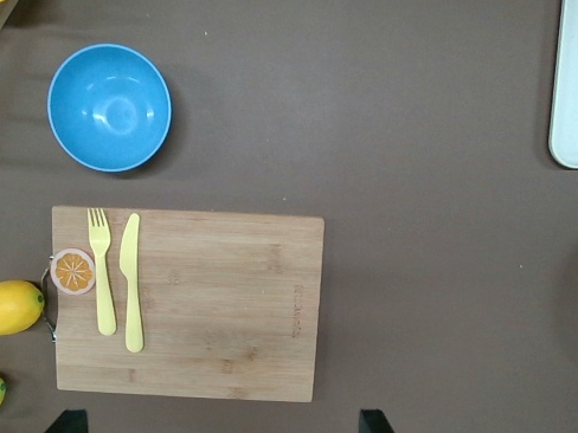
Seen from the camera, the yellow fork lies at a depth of 549 millimeters.
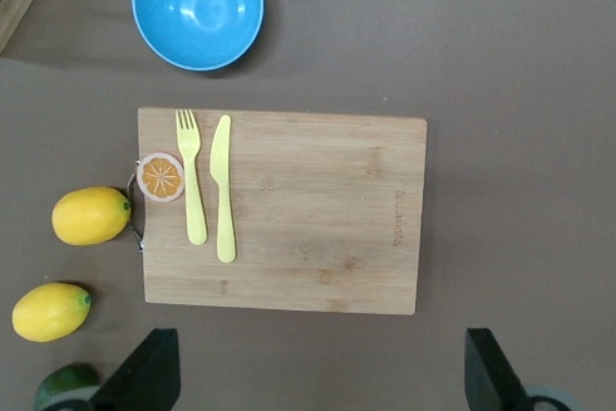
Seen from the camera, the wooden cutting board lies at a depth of 563 millimeters.
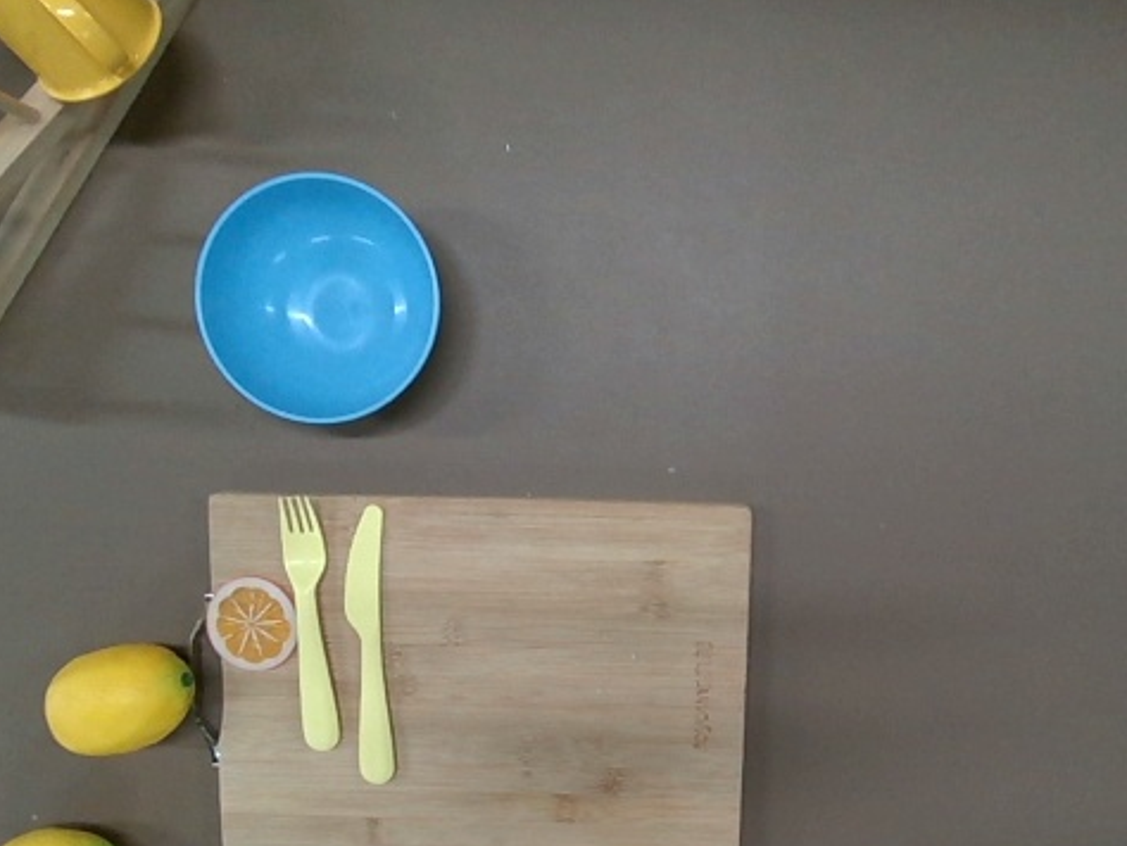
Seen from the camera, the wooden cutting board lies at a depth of 564 millimeters.
